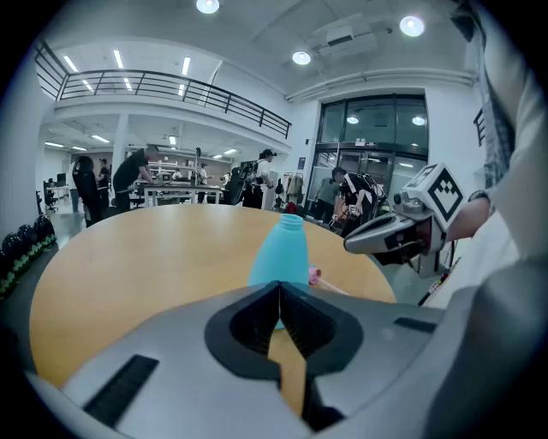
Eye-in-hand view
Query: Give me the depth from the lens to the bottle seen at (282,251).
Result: That's 11.1cm.
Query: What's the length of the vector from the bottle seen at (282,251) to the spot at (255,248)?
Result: That's roughly 25.9cm.
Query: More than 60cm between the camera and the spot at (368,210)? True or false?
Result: True
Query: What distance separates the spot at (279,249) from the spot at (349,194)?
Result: Roughly 197.4cm.
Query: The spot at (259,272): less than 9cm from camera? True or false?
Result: False
